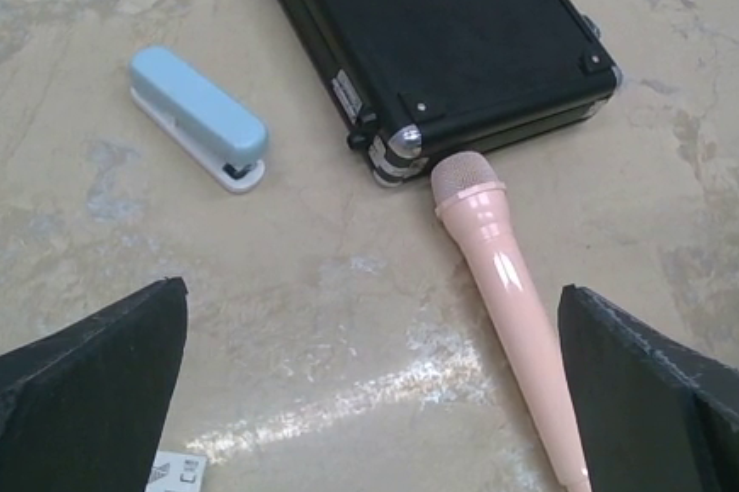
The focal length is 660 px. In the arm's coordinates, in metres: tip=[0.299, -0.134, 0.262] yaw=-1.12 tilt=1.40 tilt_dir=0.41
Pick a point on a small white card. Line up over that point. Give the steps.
Small white card: pixel (172, 491)
Where the gripper would land: (261, 473)
Gap right in the image ≈ -0.043 m
Gap up in the image ≈ -0.013 m
Image right, in the arm's axes = (cos(yaw), sin(yaw)) = (cos(-1.12), sin(-1.12)) = (0.436, -0.900)
Image up, in the arm's axes = (-sin(yaw), cos(yaw)) = (0.900, 0.436)
Move = gap right × image right + gap up × image up = -0.043 × (0.436, -0.900) + (-0.013) × (0.900, 0.436) = (-0.030, 0.033) m
Goal = tip + move = (0.299, -0.134) + (-0.030, 0.033) = (0.269, -0.101) m
Distance to move = √((-0.030)² + 0.033²) = 0.045 m
Lined up before the move (within 0.02 m)? 0.045 ≥ 0.02, so no
